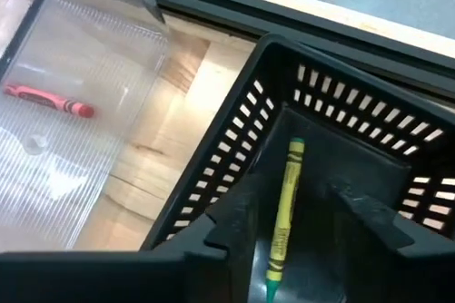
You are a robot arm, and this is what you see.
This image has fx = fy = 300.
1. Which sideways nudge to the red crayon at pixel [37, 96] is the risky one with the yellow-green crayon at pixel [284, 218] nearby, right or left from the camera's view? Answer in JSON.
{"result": "right"}
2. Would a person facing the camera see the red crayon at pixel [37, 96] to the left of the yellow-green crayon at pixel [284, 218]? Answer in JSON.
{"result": "no"}
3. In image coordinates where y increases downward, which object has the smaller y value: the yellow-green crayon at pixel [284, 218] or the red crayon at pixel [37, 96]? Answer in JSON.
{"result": "the red crayon"}
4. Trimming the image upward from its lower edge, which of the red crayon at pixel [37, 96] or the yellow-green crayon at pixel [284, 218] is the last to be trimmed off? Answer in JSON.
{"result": "the red crayon"}
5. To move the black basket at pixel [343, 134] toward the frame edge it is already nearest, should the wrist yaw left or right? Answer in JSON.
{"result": "left"}
